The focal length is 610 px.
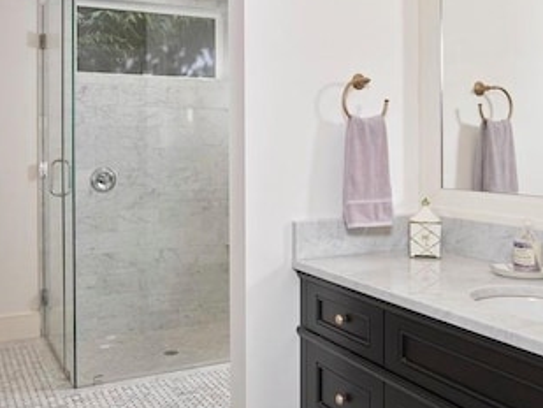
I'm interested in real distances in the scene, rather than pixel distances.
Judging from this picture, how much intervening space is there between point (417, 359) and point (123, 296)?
2.35m

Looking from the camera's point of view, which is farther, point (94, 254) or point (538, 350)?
point (94, 254)

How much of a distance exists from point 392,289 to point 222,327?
2099 millimetres

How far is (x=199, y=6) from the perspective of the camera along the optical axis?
150 inches

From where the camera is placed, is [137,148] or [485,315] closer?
[485,315]

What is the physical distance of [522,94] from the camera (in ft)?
6.49

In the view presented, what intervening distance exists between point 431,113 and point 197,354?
200 cm

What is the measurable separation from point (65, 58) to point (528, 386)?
2.78 metres

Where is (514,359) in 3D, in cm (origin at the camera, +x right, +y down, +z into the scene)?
(50, 32, 129)

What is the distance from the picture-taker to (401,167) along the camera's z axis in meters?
2.28

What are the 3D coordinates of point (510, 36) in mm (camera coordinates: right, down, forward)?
(788, -557, 2009)

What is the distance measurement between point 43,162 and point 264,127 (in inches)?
88.1

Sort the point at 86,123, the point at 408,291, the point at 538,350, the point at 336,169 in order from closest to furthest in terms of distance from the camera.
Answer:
the point at 538,350, the point at 408,291, the point at 336,169, the point at 86,123

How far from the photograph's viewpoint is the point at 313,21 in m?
2.03

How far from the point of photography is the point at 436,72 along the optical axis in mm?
2198

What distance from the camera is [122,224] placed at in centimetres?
355

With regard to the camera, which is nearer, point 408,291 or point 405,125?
point 408,291

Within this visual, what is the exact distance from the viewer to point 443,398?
4.85 feet

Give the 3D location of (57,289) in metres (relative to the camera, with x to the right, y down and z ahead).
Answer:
(-1.25, 0.49, 3.51)

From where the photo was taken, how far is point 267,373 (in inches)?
79.7

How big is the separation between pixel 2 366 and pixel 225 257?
1386 millimetres

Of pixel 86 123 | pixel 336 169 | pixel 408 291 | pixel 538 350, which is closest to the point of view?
pixel 538 350

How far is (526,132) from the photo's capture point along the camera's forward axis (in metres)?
1.96
